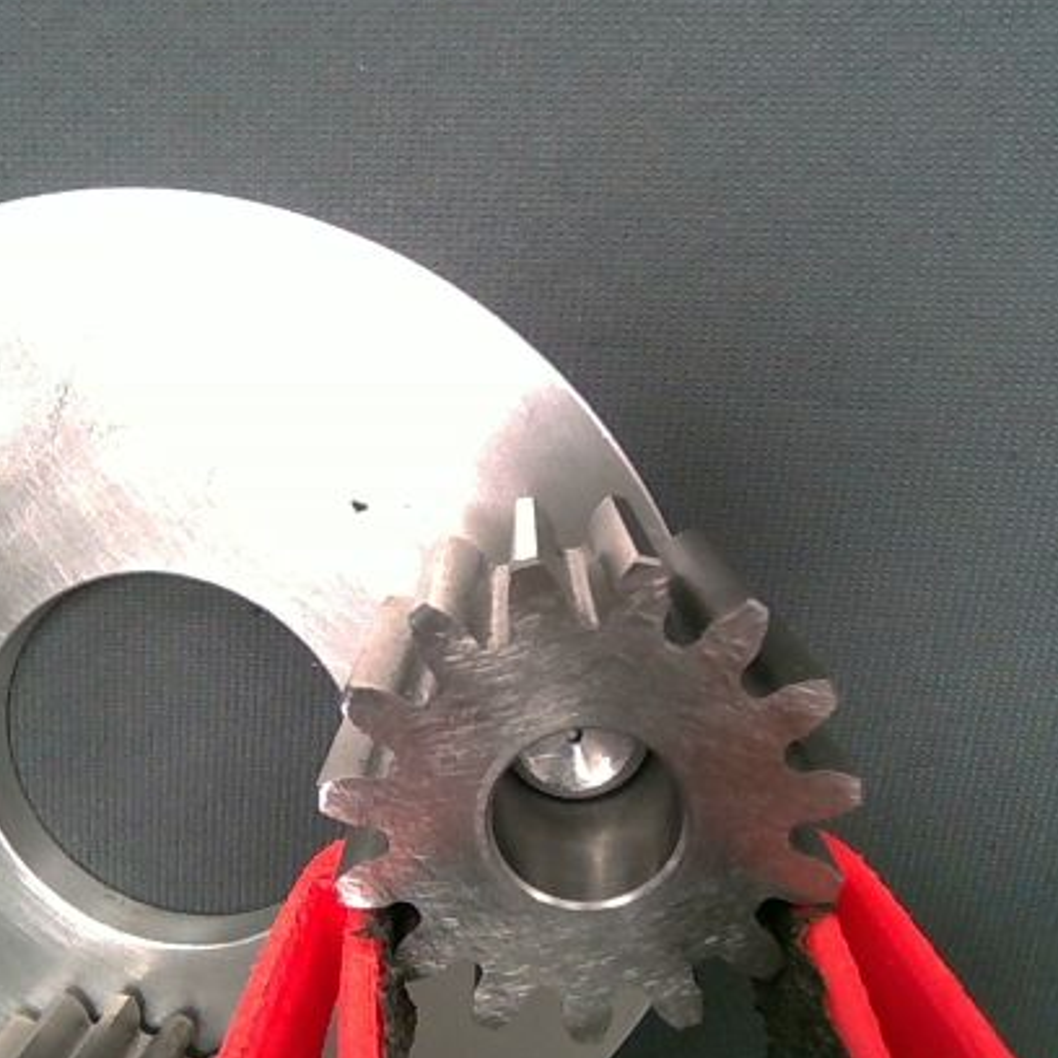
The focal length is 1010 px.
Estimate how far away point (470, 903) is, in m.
0.077
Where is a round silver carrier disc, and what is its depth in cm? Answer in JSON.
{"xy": [185, 382], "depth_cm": 11.4}
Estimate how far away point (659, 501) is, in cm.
12.0
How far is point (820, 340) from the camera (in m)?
0.114
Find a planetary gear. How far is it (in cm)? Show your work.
Location: (561, 771)
Opposite edges: (399, 953), (764, 610)
Span in the image = √((764 − 399)² + (953 − 610)²) = 501 px
True span ≈ 3.9 cm
Depth = focal length × true span ÷ span in the image = 1010 × 3.9 ÷ 501 = 7.9 cm
